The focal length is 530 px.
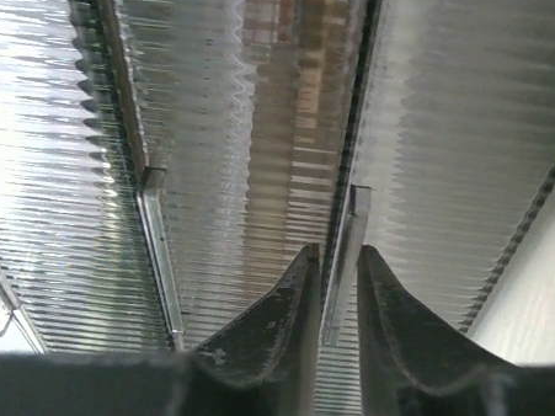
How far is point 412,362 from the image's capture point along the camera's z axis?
0.230 ft

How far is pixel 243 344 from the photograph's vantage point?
8.3 cm

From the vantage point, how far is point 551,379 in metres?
0.031

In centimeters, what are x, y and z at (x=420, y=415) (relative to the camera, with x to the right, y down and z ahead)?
(1.2, 1.7, 4.3)

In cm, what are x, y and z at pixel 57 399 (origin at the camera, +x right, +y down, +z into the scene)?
(-1.3, 1.2, 3.4)

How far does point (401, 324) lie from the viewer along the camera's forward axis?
88 millimetres

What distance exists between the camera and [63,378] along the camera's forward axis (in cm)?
3.5

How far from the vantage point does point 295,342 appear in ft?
0.270

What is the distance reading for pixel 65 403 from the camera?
34 mm

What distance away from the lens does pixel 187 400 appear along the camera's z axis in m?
0.035

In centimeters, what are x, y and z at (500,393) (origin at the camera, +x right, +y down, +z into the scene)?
(1.4, 1.1, 3.1)

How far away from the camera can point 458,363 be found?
0.070 meters
